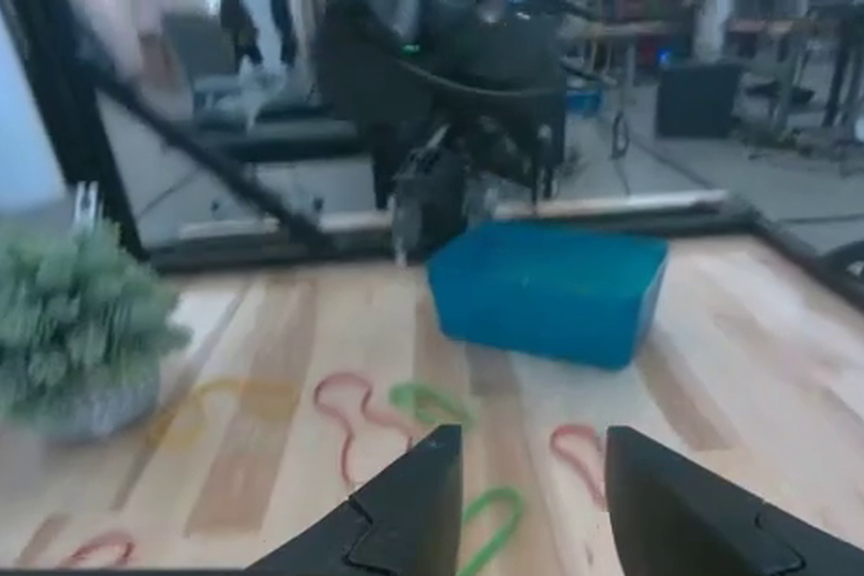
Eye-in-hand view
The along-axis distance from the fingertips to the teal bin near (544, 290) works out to 13.8 inches.
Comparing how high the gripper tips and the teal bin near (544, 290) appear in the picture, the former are lower.
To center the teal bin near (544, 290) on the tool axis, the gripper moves 1.5 inches to the right and 2.7 inches down.
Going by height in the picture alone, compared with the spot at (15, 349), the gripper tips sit lower.
